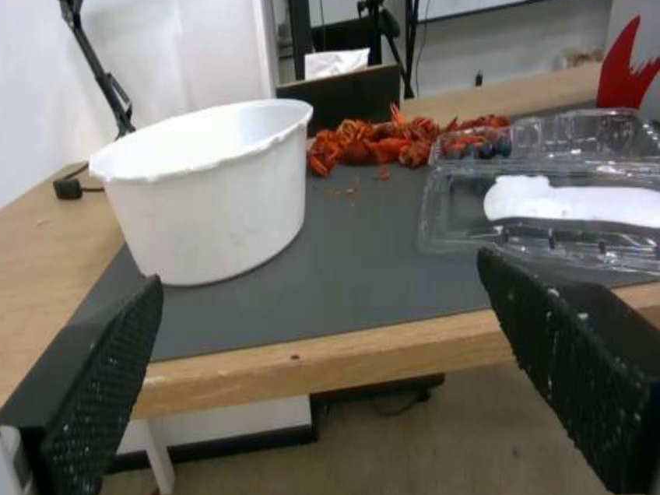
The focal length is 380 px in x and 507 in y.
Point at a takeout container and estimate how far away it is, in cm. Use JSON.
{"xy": [205, 185], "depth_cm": 30.0}
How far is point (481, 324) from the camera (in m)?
0.249
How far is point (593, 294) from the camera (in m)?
0.084
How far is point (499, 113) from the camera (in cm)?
63.5
